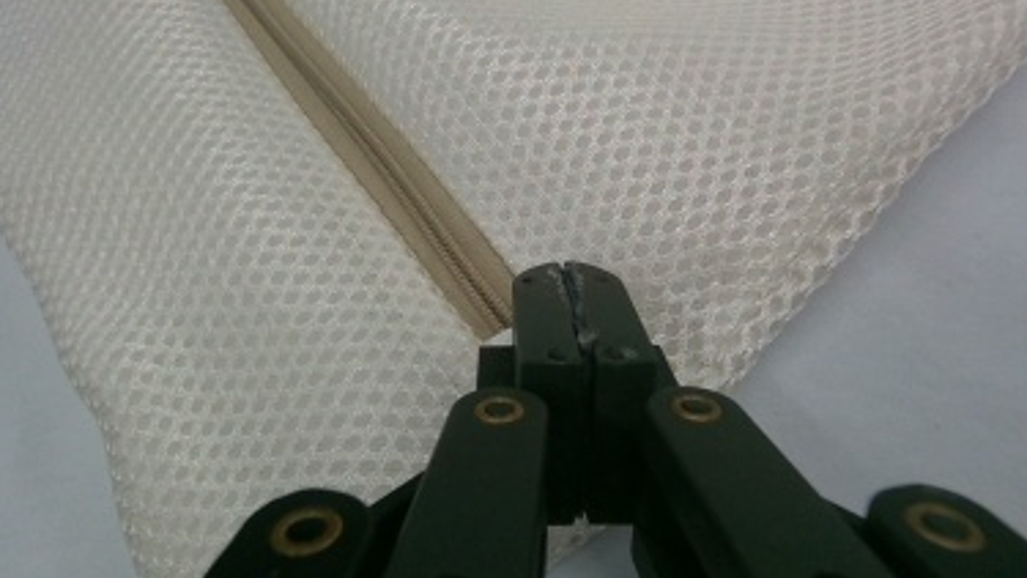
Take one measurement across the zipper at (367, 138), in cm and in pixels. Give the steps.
True span ≈ 1.3 cm
Edge pixels: (342, 158), (390, 121)
Span in pixels = √((390 - 342)² + (158 - 121)²) = 61 px
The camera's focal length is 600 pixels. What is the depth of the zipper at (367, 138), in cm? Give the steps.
Distance from the camera = focal length × true span / span in pixels = 600 × 1.3 / 61 = 12.8 cm
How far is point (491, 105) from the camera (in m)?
0.112
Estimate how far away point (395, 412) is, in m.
0.091
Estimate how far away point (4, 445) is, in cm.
12.4
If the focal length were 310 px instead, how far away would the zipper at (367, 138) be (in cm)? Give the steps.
Distance from the camera = focal length × true span / span in pixels = 310 × 1.3 / 61 = 6.6 cm
